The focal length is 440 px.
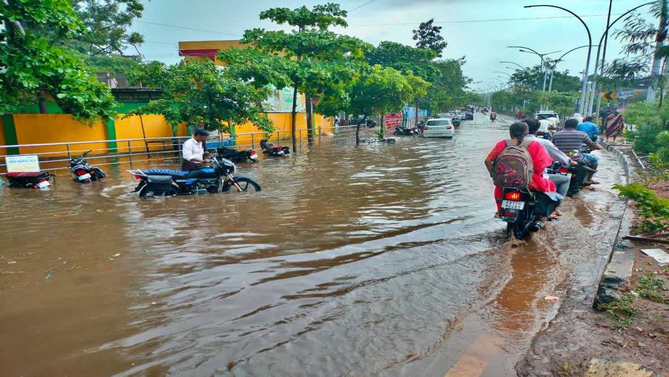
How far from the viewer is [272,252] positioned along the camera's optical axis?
5289mm

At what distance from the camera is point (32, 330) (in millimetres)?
3369

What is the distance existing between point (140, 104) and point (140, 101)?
3.21 feet

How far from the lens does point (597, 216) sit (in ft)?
23.9

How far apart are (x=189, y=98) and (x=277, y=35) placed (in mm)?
5240

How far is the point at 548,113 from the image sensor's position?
32219mm

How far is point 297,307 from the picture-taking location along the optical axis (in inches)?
149

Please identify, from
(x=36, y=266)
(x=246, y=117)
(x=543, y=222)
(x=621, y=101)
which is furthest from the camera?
(x=621, y=101)

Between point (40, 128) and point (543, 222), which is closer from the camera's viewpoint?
point (543, 222)

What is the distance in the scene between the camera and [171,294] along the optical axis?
402cm

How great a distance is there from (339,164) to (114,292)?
11.7 meters

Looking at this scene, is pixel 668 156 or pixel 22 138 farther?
pixel 22 138

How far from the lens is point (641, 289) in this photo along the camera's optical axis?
152 inches

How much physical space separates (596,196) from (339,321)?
7.72 metres

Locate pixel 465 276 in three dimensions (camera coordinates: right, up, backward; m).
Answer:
(1.34, -0.90, -4.53)

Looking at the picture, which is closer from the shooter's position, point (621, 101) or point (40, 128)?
point (40, 128)

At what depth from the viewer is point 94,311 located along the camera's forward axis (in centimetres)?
364

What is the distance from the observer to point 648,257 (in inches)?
187

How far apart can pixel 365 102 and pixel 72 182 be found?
1861 centimetres

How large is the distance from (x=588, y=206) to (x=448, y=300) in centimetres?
552

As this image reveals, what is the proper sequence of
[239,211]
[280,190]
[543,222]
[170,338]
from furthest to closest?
1. [280,190]
2. [239,211]
3. [543,222]
4. [170,338]

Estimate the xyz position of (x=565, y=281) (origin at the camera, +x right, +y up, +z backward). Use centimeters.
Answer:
(232, -93, -444)

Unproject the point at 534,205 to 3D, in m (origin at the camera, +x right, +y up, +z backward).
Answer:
(2.57, -0.21, -5.69)
